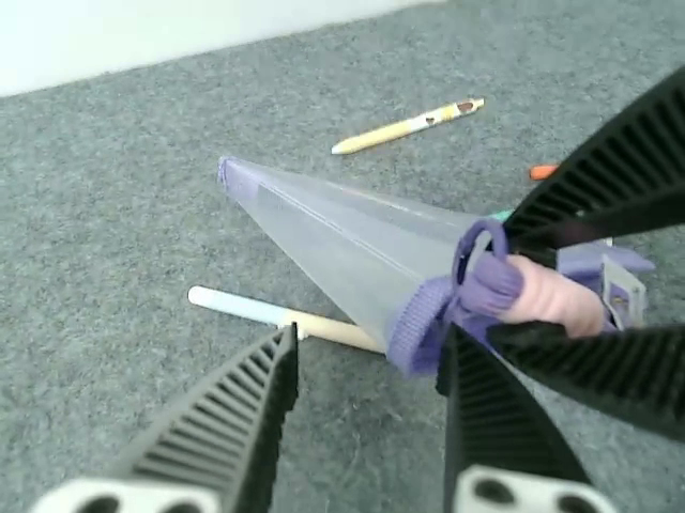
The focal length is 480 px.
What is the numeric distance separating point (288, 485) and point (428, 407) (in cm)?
8.7

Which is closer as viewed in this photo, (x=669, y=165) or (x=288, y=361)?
(x=669, y=165)

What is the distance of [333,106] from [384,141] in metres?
0.06

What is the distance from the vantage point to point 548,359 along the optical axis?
103 millimetres

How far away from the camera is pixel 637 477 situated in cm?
25.5

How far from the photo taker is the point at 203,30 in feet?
1.43

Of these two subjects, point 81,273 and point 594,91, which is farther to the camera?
point 594,91

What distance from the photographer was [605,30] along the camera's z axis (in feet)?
1.51

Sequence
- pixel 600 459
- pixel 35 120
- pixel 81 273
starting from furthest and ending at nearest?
1. pixel 35 120
2. pixel 81 273
3. pixel 600 459

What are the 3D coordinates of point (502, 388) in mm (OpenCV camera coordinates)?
(34, 27, 101)

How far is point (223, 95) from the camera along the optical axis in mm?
418

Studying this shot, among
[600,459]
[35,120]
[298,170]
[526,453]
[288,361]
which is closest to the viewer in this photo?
[526,453]

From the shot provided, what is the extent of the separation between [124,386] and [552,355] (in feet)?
0.83

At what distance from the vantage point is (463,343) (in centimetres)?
12.8

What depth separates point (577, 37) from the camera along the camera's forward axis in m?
0.46

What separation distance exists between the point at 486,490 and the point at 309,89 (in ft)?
1.29

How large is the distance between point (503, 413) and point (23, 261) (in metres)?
0.34

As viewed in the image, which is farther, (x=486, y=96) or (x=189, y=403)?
(x=486, y=96)

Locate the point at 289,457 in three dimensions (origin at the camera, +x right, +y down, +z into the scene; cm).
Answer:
(-2.7, 10.8, 26.1)

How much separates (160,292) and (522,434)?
0.27 metres

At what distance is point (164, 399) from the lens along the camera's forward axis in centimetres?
27.9

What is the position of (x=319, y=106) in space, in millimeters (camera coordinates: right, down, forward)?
(-18, -128, 409)

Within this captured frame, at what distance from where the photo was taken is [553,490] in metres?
0.07
